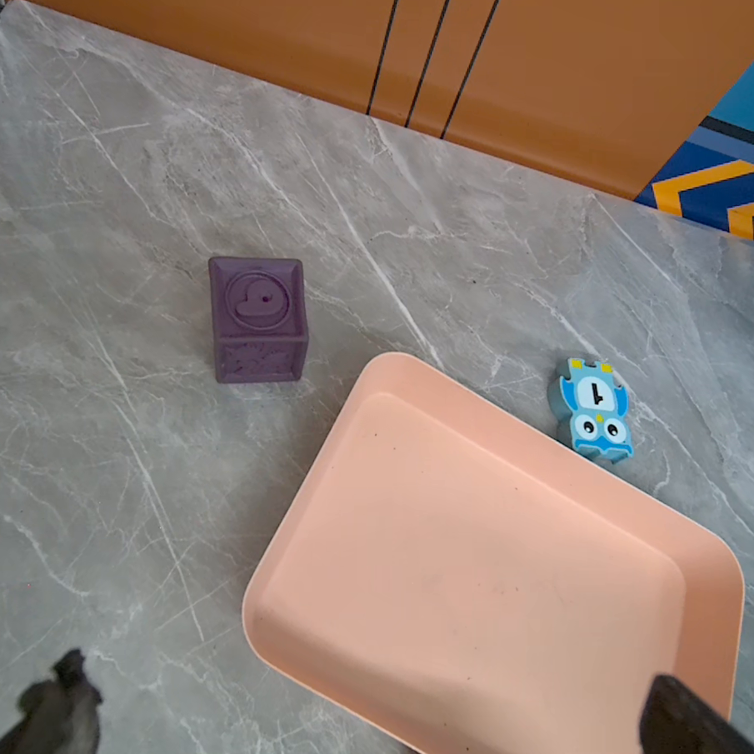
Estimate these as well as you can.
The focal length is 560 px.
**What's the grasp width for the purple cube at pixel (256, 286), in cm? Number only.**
5.3

